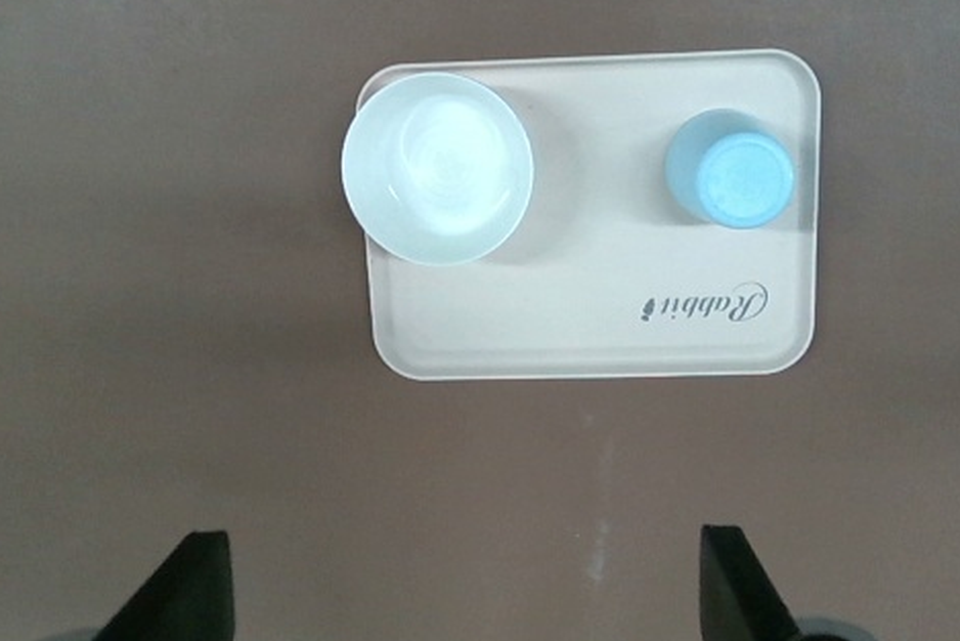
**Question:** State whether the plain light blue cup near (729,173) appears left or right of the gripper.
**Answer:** The plain light blue cup near (729,173)? right.

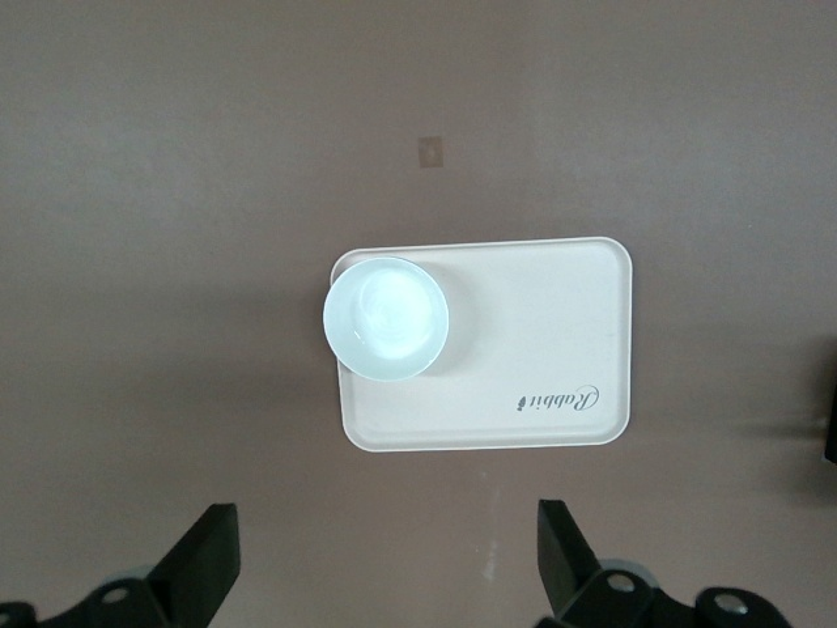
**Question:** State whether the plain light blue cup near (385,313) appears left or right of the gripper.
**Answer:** The plain light blue cup near (385,313)? left.

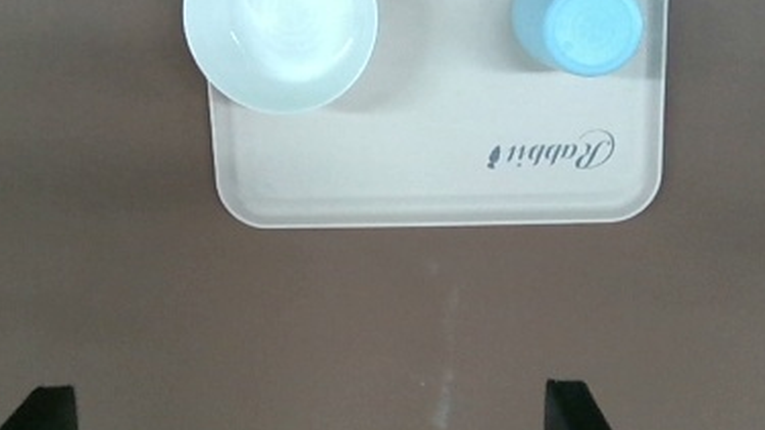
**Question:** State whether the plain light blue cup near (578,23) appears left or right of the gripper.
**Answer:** The plain light blue cup near (578,23)? right.

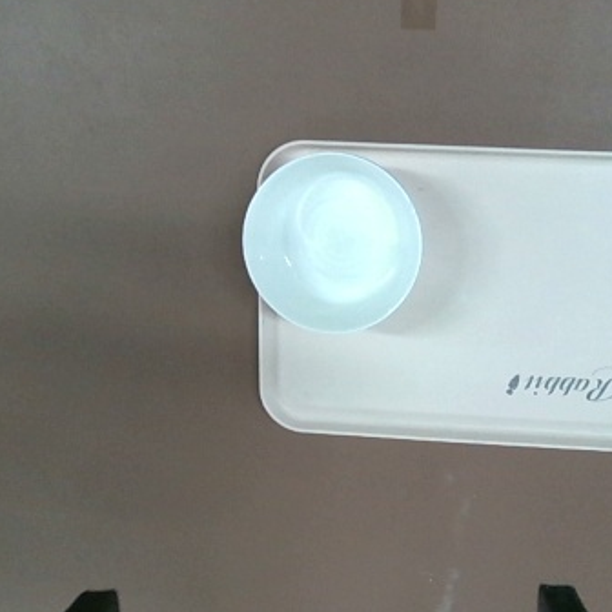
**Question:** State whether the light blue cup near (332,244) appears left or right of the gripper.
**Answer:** The light blue cup near (332,244)? left.

